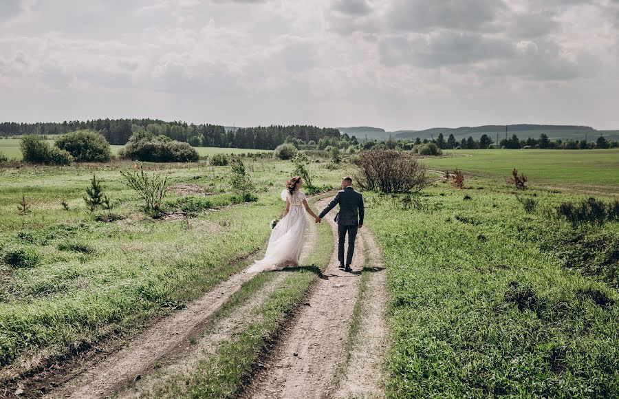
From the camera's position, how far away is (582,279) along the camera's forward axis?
11.6 m

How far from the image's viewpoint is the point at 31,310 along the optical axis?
28.8 ft

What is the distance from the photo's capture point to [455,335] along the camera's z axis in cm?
784

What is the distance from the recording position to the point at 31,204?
26266mm

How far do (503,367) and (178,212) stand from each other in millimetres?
21348

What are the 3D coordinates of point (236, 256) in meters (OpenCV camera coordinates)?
(-2.58, 2.02, 14.55)

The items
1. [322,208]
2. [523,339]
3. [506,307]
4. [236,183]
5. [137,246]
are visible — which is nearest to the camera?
[523,339]

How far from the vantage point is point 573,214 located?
20203mm

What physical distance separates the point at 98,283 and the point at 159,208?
46.9ft

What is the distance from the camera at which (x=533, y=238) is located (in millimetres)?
16375

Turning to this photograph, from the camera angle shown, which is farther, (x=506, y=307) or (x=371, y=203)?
(x=371, y=203)

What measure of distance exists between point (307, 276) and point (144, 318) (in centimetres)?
452

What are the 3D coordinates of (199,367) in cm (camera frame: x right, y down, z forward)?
(-188, 286, 705)

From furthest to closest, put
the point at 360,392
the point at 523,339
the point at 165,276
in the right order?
1. the point at 165,276
2. the point at 523,339
3. the point at 360,392

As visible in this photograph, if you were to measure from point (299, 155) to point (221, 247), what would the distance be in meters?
49.8

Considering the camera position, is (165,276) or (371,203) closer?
(165,276)

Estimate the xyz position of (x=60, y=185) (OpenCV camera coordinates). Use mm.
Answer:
(-23090, -1306, 38281)

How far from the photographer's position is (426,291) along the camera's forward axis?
10.2m

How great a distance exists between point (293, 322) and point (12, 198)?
94.9 ft

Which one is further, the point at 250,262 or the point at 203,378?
the point at 250,262

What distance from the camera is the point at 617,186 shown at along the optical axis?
47.5 meters

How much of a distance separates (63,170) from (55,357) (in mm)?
58861

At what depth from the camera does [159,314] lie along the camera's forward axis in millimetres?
9555
